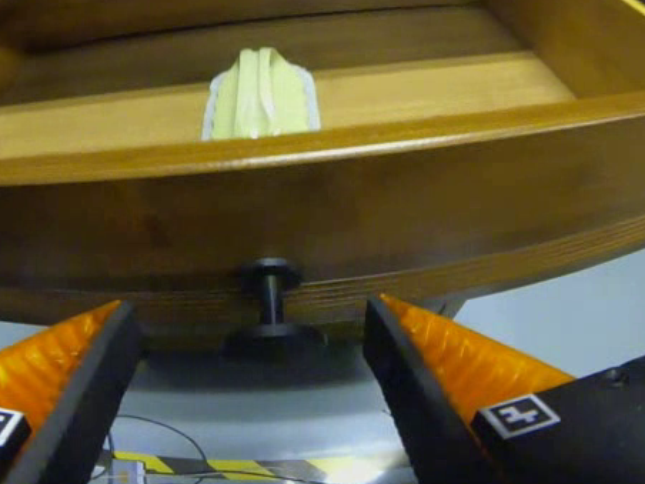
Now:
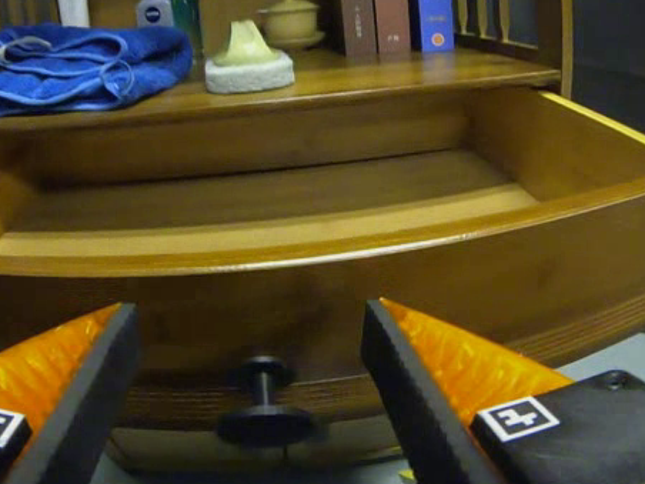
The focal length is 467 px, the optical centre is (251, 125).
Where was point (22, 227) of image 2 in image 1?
[9, 100]
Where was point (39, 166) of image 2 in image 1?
[22, 29]
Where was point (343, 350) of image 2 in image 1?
[355, 250]
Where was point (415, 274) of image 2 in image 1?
[438, 172]
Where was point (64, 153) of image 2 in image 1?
[48, 14]
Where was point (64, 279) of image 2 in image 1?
[54, 184]
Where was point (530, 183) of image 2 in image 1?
[548, 54]
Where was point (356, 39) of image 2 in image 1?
out of view
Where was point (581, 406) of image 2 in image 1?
on the gripper
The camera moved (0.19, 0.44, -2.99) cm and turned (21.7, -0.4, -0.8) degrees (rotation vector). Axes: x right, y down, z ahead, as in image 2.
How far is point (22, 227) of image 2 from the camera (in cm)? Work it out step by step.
Same point in image 1: (9, 100)
Lens distortion: too large to triangulate
Depth by eye: about 39.2 cm
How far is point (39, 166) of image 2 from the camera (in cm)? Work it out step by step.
Same point in image 1: (22, 29)
Lens distortion: too large to triangulate
Depth by eye: about 46.4 cm
